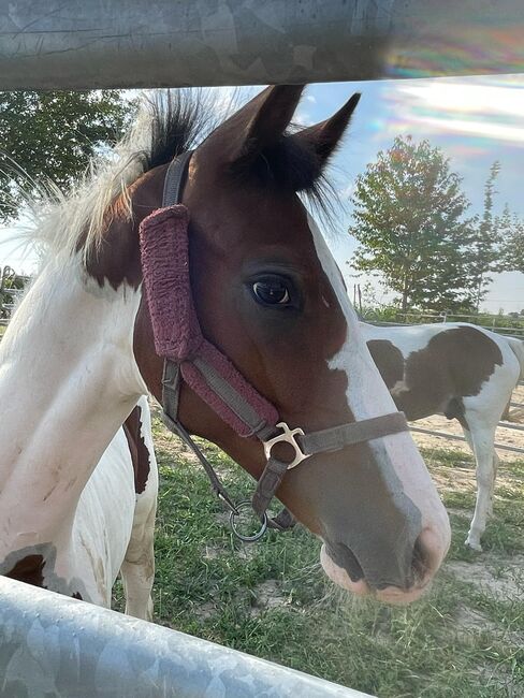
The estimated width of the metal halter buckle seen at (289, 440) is 3.8 cm.
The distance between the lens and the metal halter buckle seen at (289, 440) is 85.5 cm.
